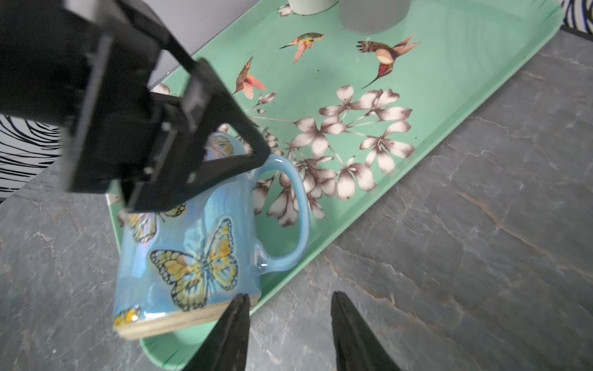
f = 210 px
Question: Which thirds line would the blue butterfly mug @ (194, 258) have to cross the centre of the frame to reach: right or left?
Answer: Right.

Question: If the gripper moved right, as seen from its wrist camera, would that carry it toward the blue butterfly mug @ (194, 258)?
Answer: No.

